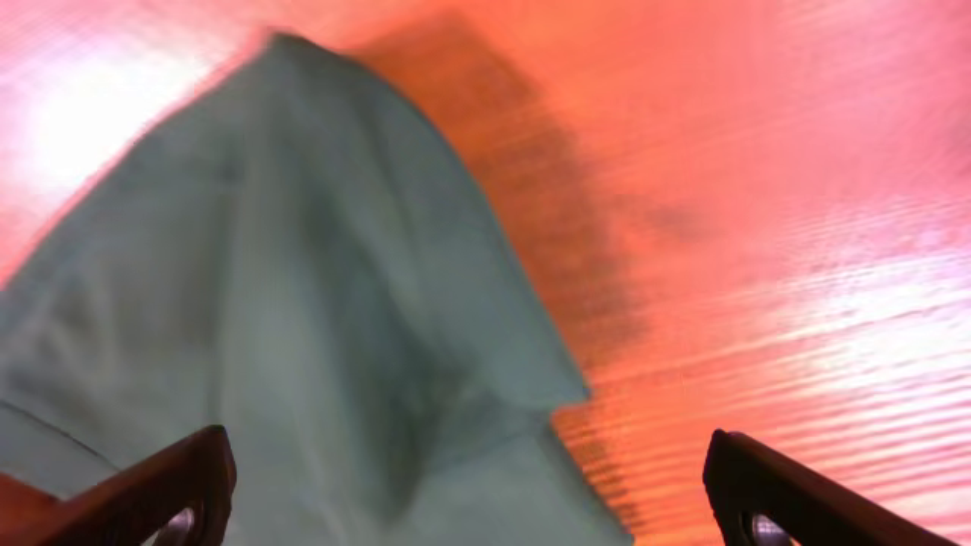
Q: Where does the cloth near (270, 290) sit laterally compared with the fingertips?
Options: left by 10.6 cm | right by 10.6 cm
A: left by 10.6 cm
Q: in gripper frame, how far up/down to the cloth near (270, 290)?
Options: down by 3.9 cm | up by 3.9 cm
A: down by 3.9 cm
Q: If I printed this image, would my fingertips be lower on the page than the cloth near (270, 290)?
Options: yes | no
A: yes
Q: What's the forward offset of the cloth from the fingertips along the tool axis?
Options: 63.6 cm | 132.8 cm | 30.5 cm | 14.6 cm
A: 14.6 cm
